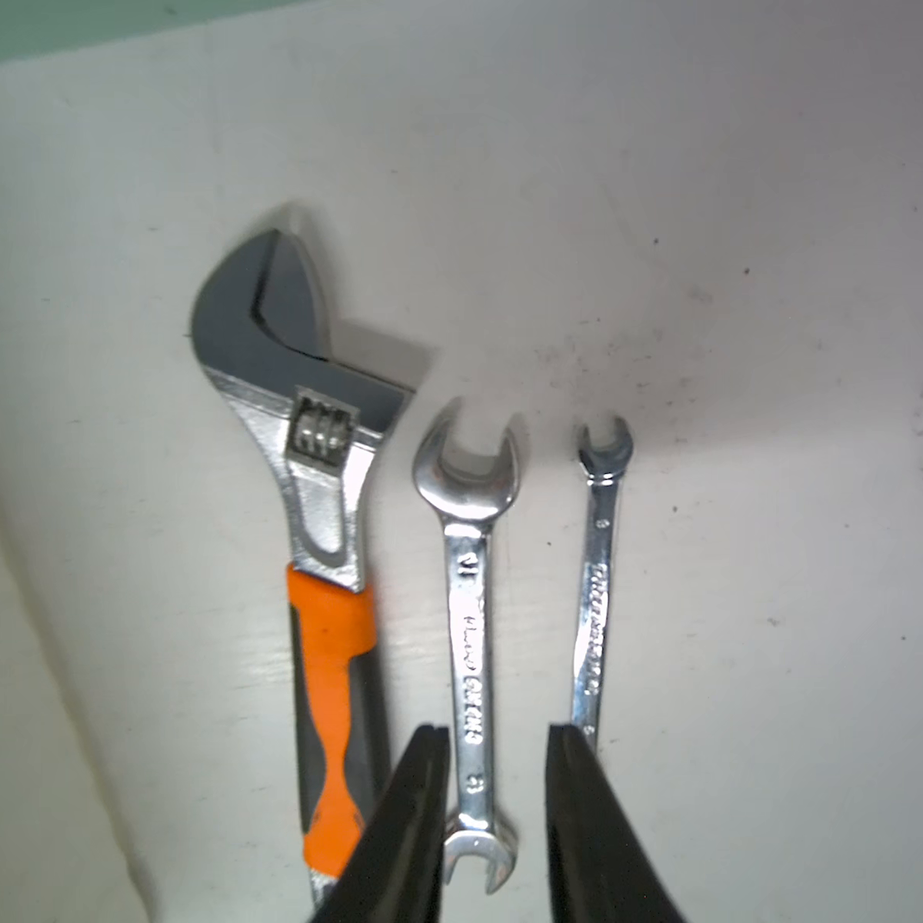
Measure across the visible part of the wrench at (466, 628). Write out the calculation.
Real span: about 12.9 cm
Edges: (466, 451), (466, 856)
Apparent span = 856 - 451 = 405 px
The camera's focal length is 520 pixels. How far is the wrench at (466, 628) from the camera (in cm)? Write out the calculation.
Depth = focal length * real span / apparent span = 520 * 12.9 / 405 = 16.6 cm
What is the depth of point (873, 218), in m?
0.135
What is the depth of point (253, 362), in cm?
12.7
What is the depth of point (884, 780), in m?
0.172
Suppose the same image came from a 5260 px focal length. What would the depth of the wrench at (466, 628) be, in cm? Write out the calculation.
Depth = focal length * real span / apparent span = 5260 * 12.9 / 405 = 167.5 cm
